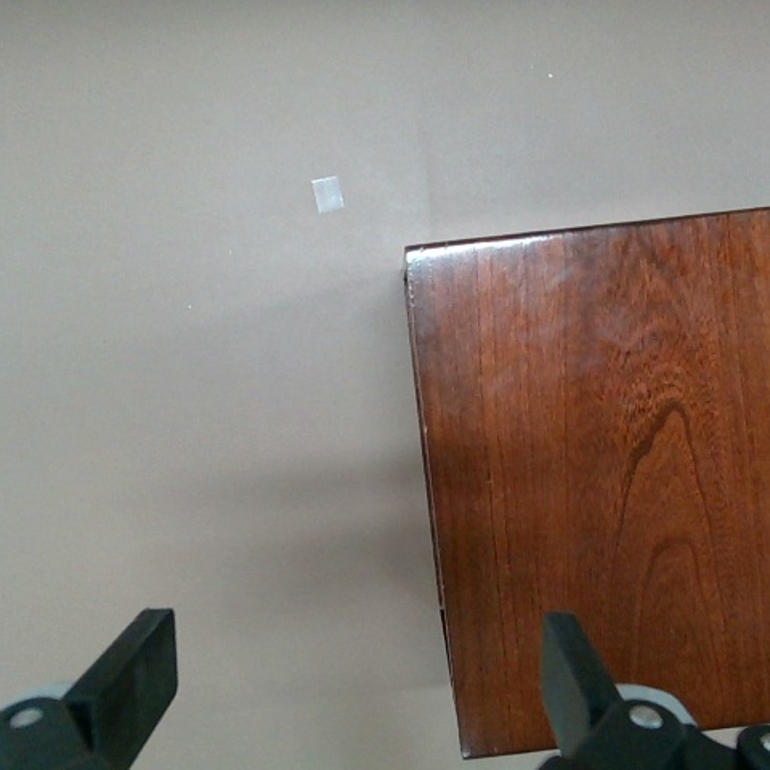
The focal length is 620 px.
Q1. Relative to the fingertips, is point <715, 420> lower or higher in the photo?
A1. Point <715, 420> is higher in the photo.

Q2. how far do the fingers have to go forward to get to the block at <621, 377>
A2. Looks like 22.7 cm.

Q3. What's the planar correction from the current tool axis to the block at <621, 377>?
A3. The gripper should go 14.8 cm to the right and 5.1 cm up.

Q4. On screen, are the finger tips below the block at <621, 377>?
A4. Yes.

